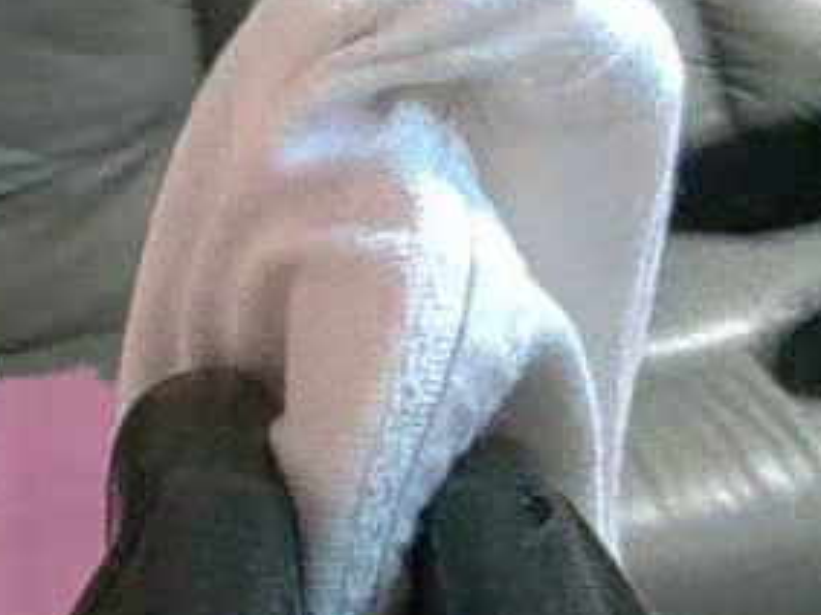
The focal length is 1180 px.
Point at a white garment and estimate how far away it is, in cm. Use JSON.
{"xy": [433, 82], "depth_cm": 8.7}
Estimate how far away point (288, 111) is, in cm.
9.0
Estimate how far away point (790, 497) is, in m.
0.781
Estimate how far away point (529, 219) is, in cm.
9.4
